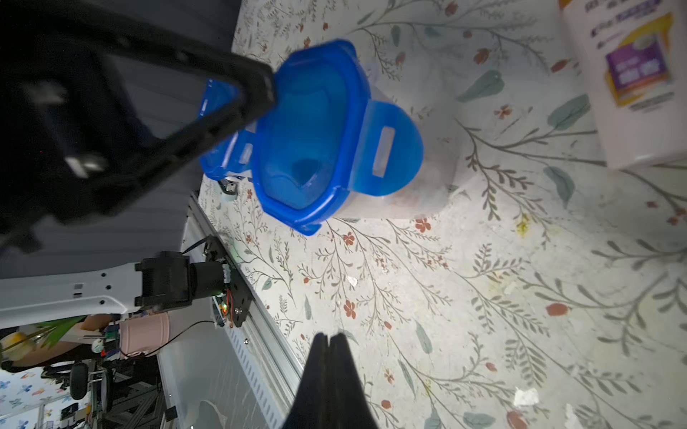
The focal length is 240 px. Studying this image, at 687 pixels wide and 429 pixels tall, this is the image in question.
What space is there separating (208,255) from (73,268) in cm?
35.3

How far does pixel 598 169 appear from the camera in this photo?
0.153 meters

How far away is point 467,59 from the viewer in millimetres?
209

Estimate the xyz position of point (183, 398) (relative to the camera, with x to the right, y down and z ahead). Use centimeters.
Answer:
(-39.8, 46.8, 64.2)

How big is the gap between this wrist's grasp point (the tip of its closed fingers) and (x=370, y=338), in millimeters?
187

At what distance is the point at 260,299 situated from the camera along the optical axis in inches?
16.15

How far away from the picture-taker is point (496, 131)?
0.628 ft

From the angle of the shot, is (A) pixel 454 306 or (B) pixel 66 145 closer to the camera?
(B) pixel 66 145

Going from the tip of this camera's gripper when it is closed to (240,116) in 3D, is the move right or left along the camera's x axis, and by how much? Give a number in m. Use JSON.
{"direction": "left", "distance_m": 0.038}

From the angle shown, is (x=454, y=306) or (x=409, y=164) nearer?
(x=409, y=164)

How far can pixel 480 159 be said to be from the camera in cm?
19.8

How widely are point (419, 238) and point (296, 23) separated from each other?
0.371 m

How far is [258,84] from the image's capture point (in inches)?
3.53

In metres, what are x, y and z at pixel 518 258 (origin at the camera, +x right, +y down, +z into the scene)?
(0.137, 0.033, 0.177)

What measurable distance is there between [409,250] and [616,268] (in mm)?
132

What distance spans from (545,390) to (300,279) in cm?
26.5

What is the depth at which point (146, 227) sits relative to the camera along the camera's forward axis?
64.7cm

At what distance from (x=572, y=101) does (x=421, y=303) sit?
18.1 cm

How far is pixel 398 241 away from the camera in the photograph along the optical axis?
24.4 centimetres

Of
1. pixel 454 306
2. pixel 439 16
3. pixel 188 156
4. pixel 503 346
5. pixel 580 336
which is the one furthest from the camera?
pixel 439 16

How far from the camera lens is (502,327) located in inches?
7.15

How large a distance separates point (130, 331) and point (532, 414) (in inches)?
32.53

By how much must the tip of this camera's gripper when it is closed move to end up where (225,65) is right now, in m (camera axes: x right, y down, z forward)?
(-0.038, -0.098, -0.010)

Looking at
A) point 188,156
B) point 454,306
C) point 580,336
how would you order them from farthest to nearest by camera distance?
1. point 454,306
2. point 580,336
3. point 188,156

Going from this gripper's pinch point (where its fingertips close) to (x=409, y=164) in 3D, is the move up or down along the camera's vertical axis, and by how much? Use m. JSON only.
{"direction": "up", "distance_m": 0.068}

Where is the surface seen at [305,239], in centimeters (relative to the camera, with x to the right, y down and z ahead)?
(-3.9, 3.8, 34.1)

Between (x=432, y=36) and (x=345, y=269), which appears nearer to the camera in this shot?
(x=432, y=36)
